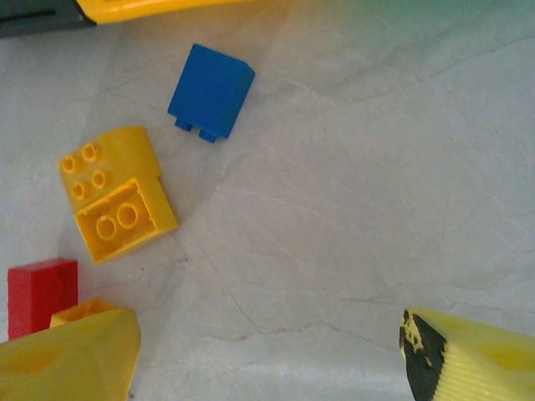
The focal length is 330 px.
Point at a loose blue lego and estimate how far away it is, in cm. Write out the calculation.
Location: (211, 93)
Edges: (197, 128), (226, 54)
Size in the image = √((226 − 197)² + (128 − 54)²) = 79 px
Actual size ≈ 3.9 cm
Depth = focal length × actual size / size in the image = 330 × 3.9 / 79 = 16.3 cm
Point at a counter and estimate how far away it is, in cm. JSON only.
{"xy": [351, 167], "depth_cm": 16.0}
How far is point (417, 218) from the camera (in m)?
0.152
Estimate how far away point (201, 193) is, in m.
0.185
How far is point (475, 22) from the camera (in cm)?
14.2
